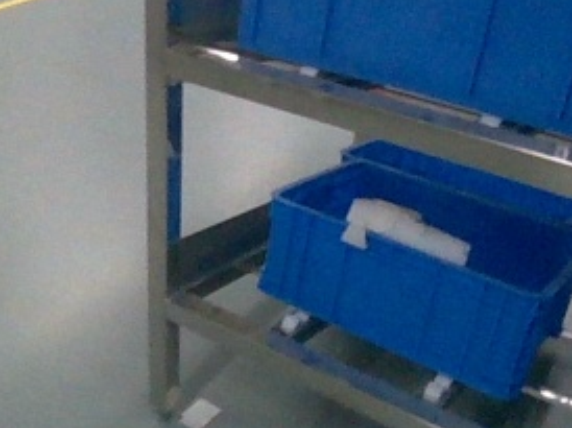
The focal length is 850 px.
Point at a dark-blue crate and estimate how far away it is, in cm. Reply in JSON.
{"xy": [472, 320], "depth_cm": 112.8}
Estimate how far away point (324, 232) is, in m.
1.223
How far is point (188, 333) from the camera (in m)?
1.652
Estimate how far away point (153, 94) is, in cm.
113.0
